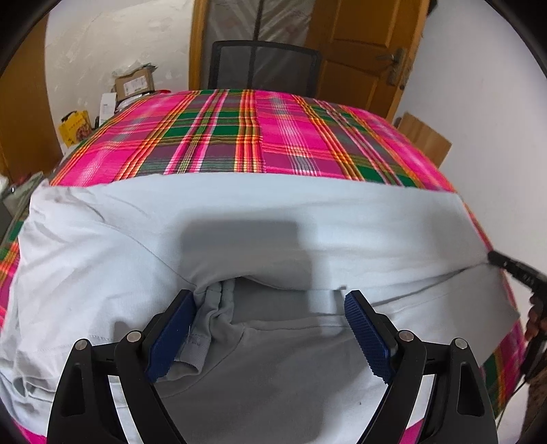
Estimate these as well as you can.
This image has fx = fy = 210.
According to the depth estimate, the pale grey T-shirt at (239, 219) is 6.1 in from the camera.
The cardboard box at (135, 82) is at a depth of 26.6 in.
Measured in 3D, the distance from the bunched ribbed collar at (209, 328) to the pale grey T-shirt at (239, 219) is 3.3 in.
